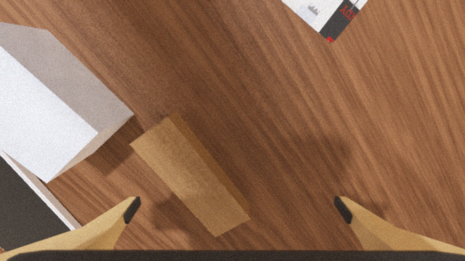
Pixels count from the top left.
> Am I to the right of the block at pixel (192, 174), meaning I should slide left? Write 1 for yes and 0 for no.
1
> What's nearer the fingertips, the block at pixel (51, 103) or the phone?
the block
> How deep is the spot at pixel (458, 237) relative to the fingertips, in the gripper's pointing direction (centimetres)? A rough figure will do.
4 centimeters
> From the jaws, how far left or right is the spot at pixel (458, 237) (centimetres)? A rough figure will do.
20 centimeters right
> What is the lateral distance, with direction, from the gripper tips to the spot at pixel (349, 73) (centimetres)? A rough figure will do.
7 centimeters right
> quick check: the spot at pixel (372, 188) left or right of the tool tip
right
